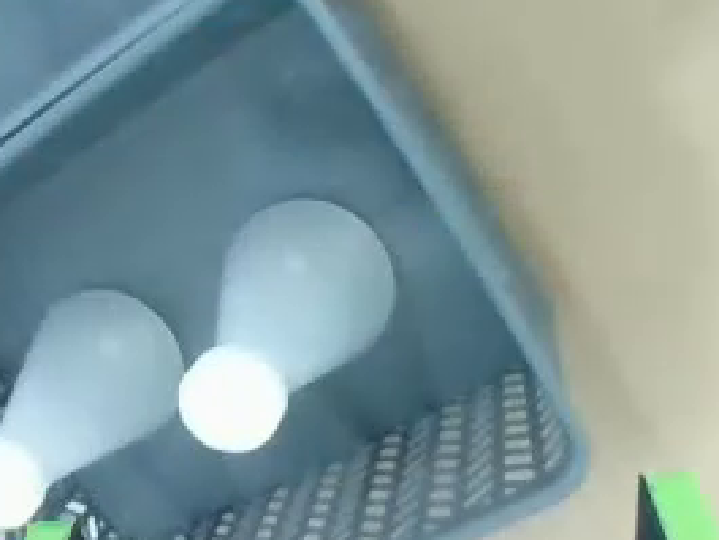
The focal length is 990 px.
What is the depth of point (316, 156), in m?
0.461
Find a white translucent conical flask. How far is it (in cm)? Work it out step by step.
Location: (310, 288)
Endpoints: (224, 274), (324, 374)
Size in pixels = √((324 − 224)² + (374 − 274)²) = 141 px
Actual size ≈ 6.1 cm
Depth = focal length × actual size / size in pixels = 990 × 6.1 / 141 = 42.8 cm
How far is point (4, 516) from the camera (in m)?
0.395
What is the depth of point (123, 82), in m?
0.362
